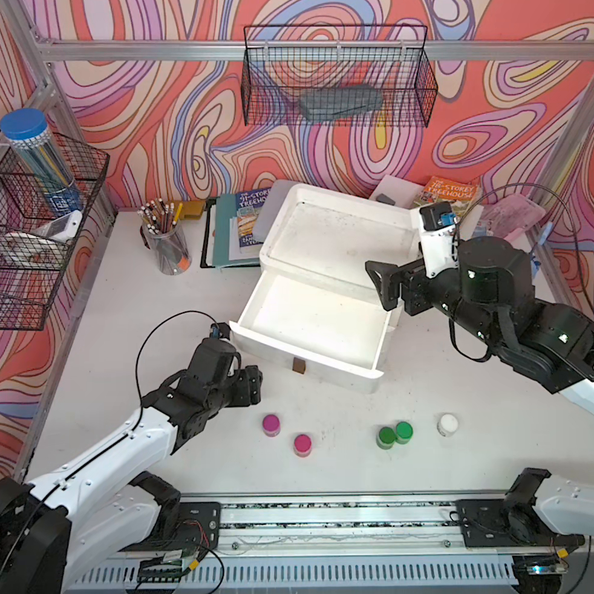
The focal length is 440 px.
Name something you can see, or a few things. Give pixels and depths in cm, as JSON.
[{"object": "magenta paint can", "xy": [302, 444], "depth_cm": 80.9}, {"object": "white object in basket", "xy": [57, 230], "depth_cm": 74.1}, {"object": "pencil cup", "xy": [159, 218], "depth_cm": 100.3}, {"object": "blue lid pencil tube", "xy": [26, 129], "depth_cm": 70.2}]
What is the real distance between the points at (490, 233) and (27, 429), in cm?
113.6
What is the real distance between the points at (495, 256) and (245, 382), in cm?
48.6
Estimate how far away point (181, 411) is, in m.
0.610
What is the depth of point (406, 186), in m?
1.162
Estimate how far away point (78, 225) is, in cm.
74.4
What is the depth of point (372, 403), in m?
0.884
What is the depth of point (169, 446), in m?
0.578
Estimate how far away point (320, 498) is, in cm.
78.3
